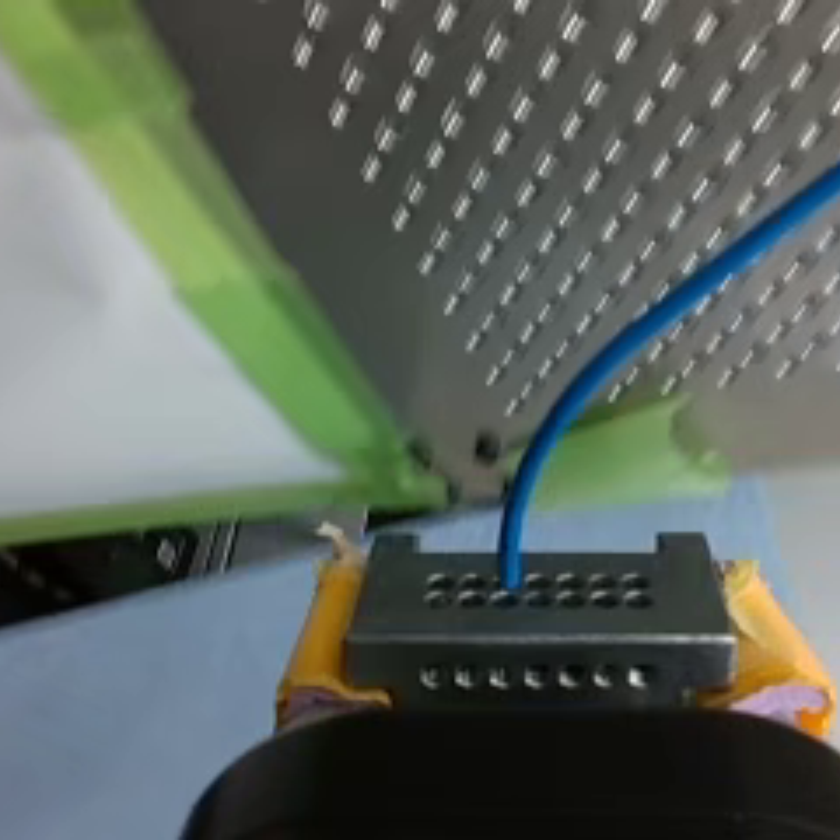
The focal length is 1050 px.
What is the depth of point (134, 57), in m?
0.28
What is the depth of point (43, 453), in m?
0.45
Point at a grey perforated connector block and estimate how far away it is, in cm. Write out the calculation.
Location: (610, 635)
Edges: (355, 621), (726, 621)
Size in pixels = 726 − 355 = 371 px
Actual size ≈ 3.9 cm
Distance from the camera = focal length × actual size ÷ size in pixels = 1050 × 3.9 ÷ 371 = 11.0 cm
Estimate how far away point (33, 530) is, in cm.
51.6
